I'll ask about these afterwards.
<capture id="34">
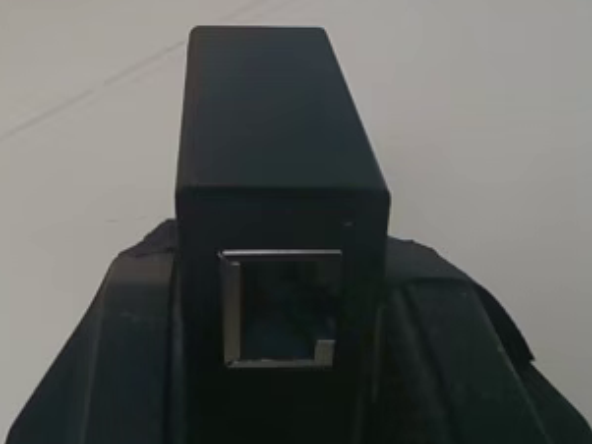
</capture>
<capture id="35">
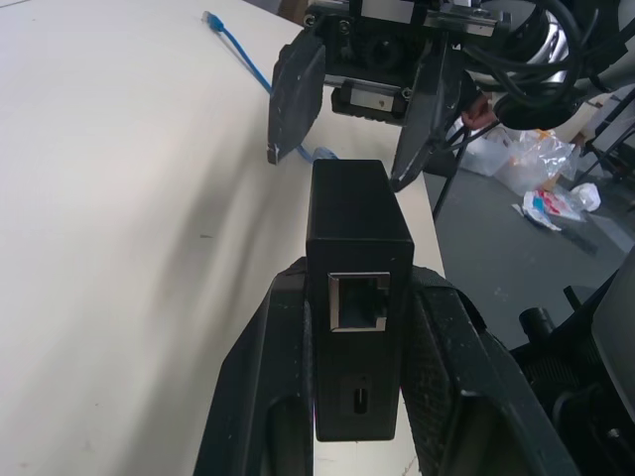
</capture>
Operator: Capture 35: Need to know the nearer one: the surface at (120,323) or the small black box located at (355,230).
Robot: small black box located at (355,230)
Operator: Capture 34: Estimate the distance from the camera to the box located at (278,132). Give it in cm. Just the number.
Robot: 7.9
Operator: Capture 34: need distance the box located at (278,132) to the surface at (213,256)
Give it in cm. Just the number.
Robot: 1.5
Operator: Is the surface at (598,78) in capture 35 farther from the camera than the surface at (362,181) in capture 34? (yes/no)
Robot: Yes.
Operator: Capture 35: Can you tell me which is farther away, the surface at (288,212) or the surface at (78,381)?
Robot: surface at (288,212)
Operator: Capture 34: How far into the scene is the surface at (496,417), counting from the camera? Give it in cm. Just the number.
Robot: 6.5
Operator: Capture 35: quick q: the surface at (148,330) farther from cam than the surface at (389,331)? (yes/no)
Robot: Yes.
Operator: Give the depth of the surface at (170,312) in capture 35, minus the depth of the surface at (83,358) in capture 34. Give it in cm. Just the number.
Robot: 11.6
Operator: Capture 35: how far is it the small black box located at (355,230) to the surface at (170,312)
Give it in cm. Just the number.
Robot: 13.6
